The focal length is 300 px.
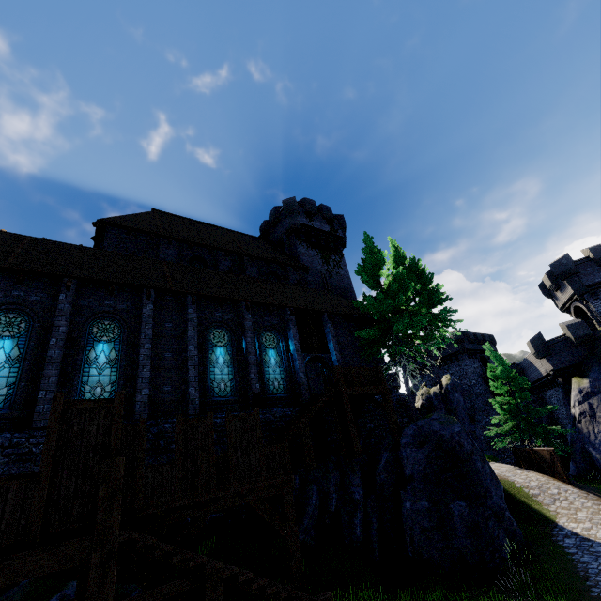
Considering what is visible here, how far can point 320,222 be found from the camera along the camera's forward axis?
30.9 metres

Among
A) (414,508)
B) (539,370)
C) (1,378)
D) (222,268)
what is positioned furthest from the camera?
(539,370)

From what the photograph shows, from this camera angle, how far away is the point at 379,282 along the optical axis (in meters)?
21.1

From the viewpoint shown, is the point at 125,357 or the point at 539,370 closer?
the point at 125,357

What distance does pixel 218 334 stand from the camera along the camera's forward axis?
15.7 metres

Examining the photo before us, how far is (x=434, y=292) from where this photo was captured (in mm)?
22484

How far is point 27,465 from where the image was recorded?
920 cm

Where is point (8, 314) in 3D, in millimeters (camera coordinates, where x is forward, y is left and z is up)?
(11281, 10946, -511)

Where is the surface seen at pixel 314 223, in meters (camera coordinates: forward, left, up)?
(30.05, -1.36, 7.65)

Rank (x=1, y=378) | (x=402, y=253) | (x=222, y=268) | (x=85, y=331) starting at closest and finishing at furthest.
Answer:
(x=1, y=378) < (x=85, y=331) < (x=222, y=268) < (x=402, y=253)

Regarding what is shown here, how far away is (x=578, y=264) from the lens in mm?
27438

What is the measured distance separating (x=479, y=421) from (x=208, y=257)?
130ft

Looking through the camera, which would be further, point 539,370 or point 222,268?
point 539,370

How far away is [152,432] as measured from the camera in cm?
1148

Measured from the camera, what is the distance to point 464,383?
4191cm

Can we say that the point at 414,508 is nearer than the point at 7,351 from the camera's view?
No

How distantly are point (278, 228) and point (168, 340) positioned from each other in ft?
63.5

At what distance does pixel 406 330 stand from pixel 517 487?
12.8 meters

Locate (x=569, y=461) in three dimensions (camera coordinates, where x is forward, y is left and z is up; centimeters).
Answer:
(2786, -2494, -1493)

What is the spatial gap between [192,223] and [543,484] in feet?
103

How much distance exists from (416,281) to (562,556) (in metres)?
16.7

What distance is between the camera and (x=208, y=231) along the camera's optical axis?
24.8m

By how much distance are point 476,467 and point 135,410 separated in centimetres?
1505
